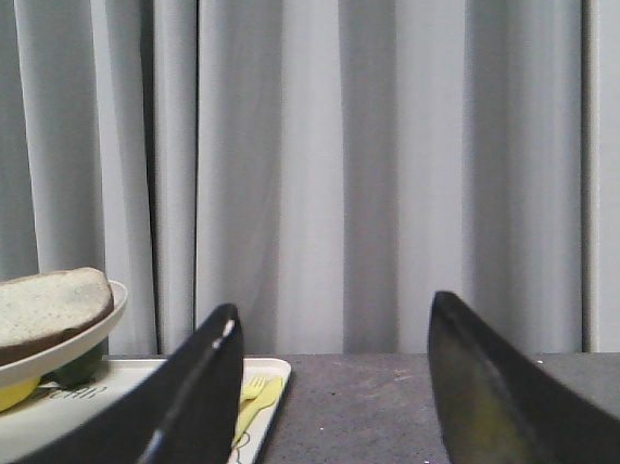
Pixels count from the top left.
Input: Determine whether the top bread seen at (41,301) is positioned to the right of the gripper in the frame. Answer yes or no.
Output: no
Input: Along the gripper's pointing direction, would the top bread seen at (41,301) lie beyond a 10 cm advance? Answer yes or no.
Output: yes
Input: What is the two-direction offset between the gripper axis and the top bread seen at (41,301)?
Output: left 25.8 cm / down 18.7 cm
